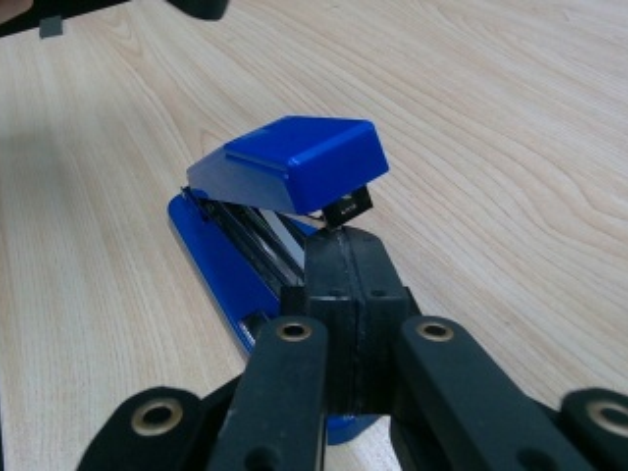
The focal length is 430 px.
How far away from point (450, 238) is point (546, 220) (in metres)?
0.044

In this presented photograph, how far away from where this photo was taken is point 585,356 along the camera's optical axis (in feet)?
0.487

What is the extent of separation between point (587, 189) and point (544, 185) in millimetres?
19

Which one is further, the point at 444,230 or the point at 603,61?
the point at 603,61

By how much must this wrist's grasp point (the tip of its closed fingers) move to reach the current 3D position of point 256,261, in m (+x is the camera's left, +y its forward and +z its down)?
(0.028, 0.046, 0.003)

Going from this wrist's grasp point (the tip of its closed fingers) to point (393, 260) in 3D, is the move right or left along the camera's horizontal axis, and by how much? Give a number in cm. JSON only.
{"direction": "right", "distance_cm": 2.8}

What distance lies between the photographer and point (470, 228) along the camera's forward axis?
7.56 inches

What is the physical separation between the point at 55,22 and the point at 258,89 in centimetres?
27.0

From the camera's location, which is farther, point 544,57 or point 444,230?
point 544,57

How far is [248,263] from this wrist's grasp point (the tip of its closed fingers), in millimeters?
63

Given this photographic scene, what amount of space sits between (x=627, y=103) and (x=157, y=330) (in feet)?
0.912

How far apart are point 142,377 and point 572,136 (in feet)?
0.785

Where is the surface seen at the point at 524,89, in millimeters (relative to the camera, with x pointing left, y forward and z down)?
(-130, 265, -90)

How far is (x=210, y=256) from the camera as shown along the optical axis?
0.585 feet

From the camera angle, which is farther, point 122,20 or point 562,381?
point 122,20

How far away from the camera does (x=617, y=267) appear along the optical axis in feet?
0.562

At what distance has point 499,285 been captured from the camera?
171mm

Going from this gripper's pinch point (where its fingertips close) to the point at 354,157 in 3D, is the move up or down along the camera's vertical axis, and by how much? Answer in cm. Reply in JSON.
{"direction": "up", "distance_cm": 2.1}

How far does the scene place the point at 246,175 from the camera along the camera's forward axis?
96 mm

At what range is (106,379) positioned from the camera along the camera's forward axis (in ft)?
0.511

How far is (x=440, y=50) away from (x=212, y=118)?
171mm

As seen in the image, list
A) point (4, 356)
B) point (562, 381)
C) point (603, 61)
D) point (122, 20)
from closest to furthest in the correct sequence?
point (562, 381)
point (4, 356)
point (603, 61)
point (122, 20)

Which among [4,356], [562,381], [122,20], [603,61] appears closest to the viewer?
[562,381]

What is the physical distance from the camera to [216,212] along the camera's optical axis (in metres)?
0.180

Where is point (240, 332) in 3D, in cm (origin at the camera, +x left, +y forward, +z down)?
(2.7, 15.5, 3.5)

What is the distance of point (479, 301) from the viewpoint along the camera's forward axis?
16.6 centimetres

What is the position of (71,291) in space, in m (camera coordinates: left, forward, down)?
(0.107, 0.185, 0.025)
